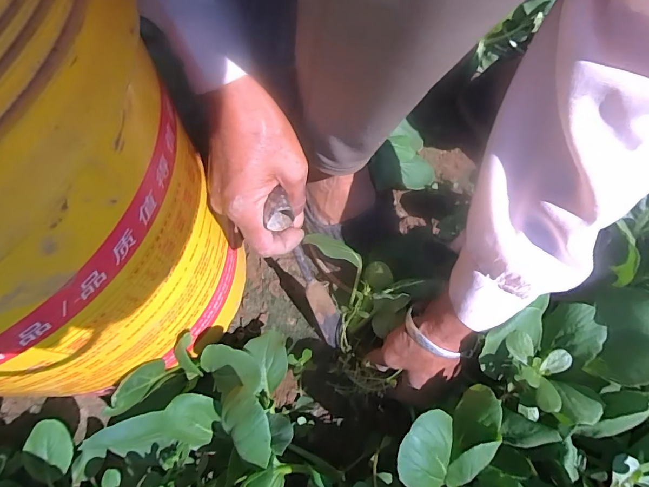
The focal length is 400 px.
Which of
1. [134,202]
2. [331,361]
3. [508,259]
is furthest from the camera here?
[331,361]

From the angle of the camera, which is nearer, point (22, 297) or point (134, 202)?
point (22, 297)

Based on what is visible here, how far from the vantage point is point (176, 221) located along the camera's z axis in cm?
26.9

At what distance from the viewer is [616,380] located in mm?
299

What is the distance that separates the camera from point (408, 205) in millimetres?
498

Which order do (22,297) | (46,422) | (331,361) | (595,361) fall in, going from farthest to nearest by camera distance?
(331,361) → (46,422) → (595,361) → (22,297)

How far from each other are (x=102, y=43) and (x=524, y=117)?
0.227 meters

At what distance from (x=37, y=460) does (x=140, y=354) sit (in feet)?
0.494

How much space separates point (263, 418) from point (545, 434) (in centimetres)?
18.9

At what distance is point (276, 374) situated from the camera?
0.372 metres

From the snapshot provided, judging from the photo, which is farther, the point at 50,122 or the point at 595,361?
the point at 595,361

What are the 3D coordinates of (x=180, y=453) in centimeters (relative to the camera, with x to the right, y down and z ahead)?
(-12.1, 17.6, 33.8)

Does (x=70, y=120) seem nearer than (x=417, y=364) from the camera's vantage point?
Yes

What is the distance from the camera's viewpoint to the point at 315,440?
0.402 metres

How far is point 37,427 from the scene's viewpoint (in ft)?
1.143

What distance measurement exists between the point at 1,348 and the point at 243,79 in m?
0.204

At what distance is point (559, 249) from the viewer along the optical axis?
24.9 centimetres

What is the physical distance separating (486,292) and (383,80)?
165 mm

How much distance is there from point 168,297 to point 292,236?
10.6 cm

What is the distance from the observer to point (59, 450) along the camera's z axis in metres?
0.349

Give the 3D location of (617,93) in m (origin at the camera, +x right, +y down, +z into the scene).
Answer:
(0.138, -0.071, 0.190)

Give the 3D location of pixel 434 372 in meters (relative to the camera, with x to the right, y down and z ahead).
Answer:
(0.091, 0.107, 0.335)

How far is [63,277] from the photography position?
195 mm
